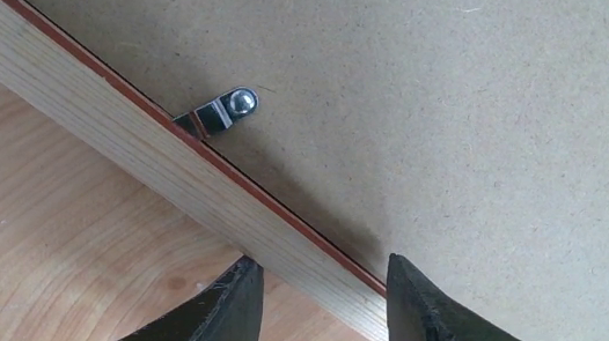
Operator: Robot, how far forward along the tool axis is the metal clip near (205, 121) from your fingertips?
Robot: 1.7 cm ahead.
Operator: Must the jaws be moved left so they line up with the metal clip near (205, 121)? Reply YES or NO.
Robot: YES
